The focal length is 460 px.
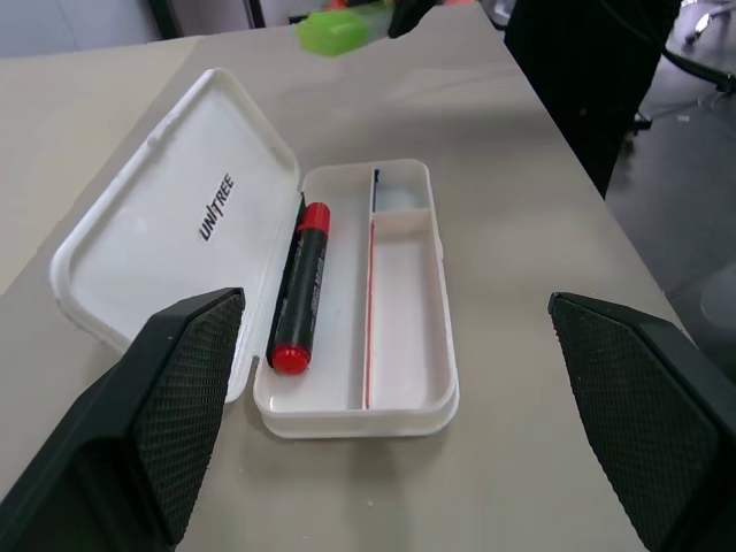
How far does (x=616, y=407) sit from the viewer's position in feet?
0.248

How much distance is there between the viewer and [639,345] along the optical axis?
0.231ft

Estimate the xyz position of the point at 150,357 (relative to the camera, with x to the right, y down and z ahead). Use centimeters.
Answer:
(-3.2, 1.2, 6.7)

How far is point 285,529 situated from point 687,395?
0.524ft

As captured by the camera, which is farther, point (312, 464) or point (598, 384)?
point (312, 464)

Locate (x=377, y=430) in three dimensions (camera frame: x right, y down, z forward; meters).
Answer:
(0.004, 0.064, 0.189)

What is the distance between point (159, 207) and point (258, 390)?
89mm

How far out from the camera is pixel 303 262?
9.94 inches

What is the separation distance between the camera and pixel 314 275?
249 millimetres

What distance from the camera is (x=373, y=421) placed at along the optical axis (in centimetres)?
18.5

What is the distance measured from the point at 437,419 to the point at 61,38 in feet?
3.271

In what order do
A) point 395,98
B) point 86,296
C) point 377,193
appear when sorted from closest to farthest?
point 86,296, point 377,193, point 395,98

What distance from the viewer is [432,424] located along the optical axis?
188mm

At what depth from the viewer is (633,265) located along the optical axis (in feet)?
0.804

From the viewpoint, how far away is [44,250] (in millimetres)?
334

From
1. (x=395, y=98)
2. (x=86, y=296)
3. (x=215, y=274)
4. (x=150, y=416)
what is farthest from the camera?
(x=395, y=98)

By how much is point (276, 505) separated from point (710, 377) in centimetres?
16.6

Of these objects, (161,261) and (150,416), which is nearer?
(150,416)

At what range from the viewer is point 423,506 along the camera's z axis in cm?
17.4

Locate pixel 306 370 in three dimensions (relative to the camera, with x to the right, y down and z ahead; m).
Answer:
(-0.029, 0.045, 0.220)

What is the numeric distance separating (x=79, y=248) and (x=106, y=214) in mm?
18

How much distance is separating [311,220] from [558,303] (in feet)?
0.658

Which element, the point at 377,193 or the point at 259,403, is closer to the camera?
the point at 259,403
